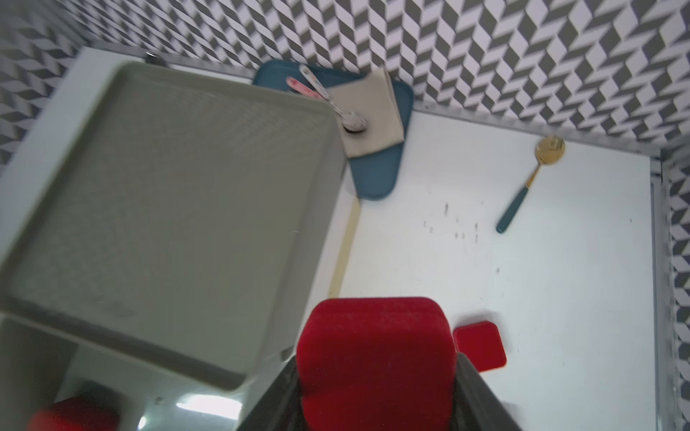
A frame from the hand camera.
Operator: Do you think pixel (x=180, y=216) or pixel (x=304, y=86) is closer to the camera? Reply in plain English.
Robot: Pixel (x=180, y=216) is closer.
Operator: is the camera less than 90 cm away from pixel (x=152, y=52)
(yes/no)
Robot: Yes
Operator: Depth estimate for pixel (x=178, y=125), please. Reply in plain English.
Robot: Close to 18.8 cm.
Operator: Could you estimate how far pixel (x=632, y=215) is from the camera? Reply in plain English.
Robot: Approximately 37.9 cm.
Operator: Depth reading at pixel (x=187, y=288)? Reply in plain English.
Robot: Maybe 16.1 cm.
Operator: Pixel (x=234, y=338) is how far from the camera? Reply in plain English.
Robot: Roughly 15.3 cm from the viewpoint.
